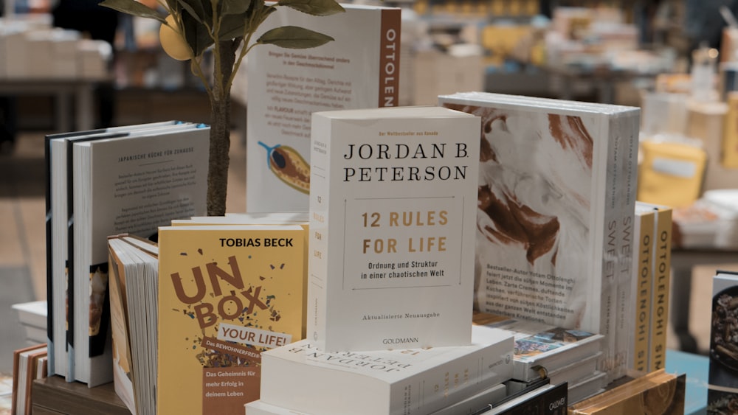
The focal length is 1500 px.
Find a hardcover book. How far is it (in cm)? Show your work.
Location: (554, 209)
Edge pixels: (541, 99), (601, 368)
Apparent size = √((601 − 541)² + (368 − 99)²) = 276 px
Real size ≈ 28.4 cm
Depth = focal length × real size ÷ apparent size = 1500 × 28.4 ÷ 276 = 154.3 cm
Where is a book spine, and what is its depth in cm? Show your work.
Location: (626, 238)
Edge pixels: (621, 375), (630, 116)
Apparent size = √((630 − 621)² + (375 − 116)²) = 259 px
Real size ≈ 26.7 cm
Depth = focal length × real size ÷ apparent size = 1500 × 26.7 ÷ 259 = 154.6 cm
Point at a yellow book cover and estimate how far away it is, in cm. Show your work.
Location: (641, 286)
Edge pixels: (638, 370), (644, 205)
Apparent size = √((644 − 638)² + (370 − 205)²) = 165 px
Real size ≈ 18.3 cm
Depth = focal length × real size ÷ apparent size = 1500 × 18.3 ÷ 165 = 166.4 cm
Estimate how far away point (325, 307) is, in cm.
136.6
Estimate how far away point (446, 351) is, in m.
1.388
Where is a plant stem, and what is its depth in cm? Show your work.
Location: (221, 130)
Edge pixels: (215, 214), (225, 40)
Apparent size = √((225 − 215)² + (214 − 40)²) = 174 px
Real size ≈ 17.9 cm
Depth = focal length × real size ÷ apparent size = 1500 × 17.9 ÷ 174 = 154.3 cm
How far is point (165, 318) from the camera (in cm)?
141.0
